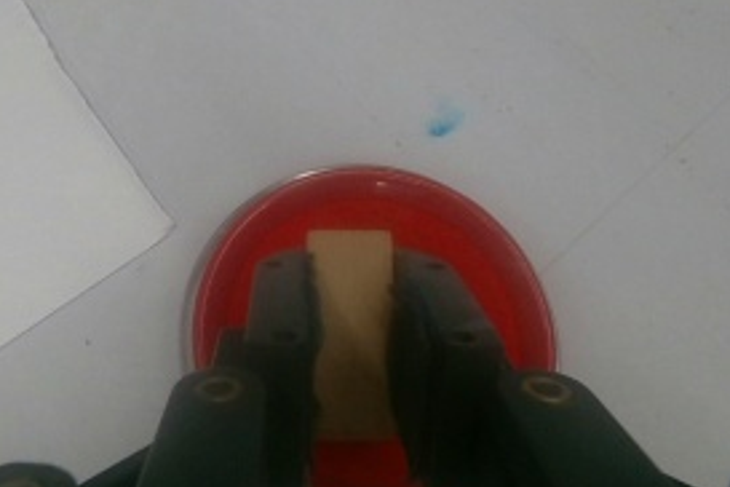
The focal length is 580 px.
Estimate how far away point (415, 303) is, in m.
0.089
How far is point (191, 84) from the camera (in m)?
0.154
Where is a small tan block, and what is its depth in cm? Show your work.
Location: (351, 325)
Edge pixels: (350, 230), (353, 442)
Size in the image = √((353 − 350)² + (442 − 230)²) = 212 px
True size ≈ 3.8 cm
Depth = focal length × true size / size in the image = 580 × 3.8 / 212 = 10.4 cm
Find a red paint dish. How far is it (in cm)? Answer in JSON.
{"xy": [485, 263], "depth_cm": 12.9}
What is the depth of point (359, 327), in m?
0.101
